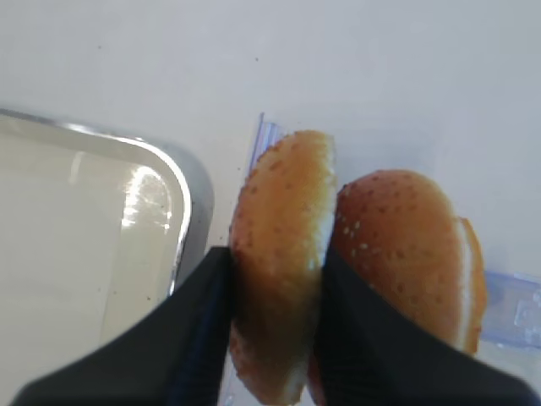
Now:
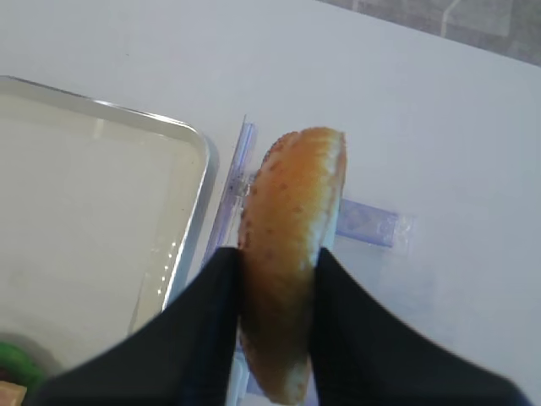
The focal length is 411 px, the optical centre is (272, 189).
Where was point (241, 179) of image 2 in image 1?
hidden
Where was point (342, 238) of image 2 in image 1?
hidden
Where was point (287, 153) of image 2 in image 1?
moved
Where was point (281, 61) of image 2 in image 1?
out of view
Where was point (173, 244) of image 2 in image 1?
hidden
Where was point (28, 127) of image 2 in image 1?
out of view
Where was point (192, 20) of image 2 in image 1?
out of view
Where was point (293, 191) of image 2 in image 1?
moved
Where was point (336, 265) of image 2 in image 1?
on the gripper
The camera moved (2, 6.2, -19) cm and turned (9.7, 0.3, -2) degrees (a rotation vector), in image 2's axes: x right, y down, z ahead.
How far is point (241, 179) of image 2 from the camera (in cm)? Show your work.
Same point in image 1: hidden, so can't triangulate
Estimated depth ≈ 38.2 cm
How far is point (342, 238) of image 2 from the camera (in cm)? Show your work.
Same point in image 1: hidden, so can't triangulate
Estimated depth ≈ 38.2 cm
